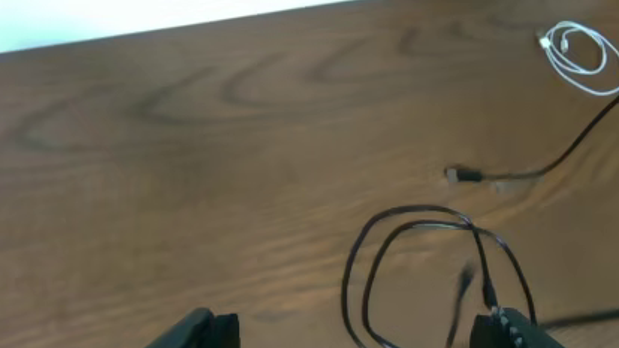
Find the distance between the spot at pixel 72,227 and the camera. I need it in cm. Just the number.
45.9
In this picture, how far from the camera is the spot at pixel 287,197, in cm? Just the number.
50.8
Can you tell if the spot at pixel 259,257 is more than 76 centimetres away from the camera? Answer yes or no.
No.
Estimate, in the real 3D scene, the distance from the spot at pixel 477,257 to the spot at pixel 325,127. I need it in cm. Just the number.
22.2
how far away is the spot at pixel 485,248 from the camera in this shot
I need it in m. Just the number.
0.523
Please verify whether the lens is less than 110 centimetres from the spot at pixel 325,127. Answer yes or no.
Yes.
